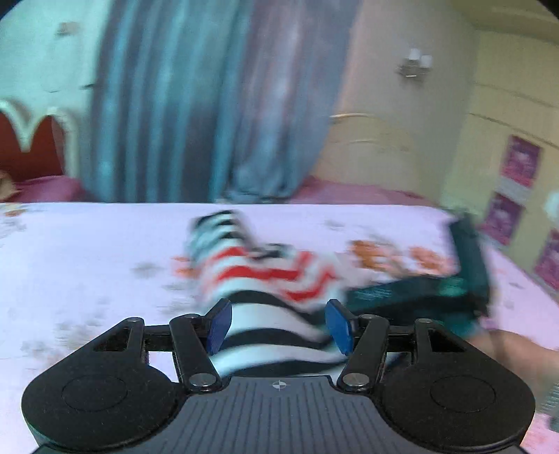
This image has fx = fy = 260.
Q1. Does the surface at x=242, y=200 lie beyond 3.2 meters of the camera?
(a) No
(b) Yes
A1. (a) No

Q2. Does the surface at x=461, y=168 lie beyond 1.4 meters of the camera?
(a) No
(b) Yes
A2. (b) Yes

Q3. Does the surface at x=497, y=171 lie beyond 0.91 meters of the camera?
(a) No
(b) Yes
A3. (b) Yes

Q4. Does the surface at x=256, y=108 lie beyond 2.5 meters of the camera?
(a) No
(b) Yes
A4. (a) No

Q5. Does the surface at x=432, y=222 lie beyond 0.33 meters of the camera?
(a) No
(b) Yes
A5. (b) Yes

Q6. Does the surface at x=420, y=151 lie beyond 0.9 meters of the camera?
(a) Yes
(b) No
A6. (a) Yes

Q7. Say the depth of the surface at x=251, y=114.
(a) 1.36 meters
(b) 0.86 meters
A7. (a) 1.36 meters

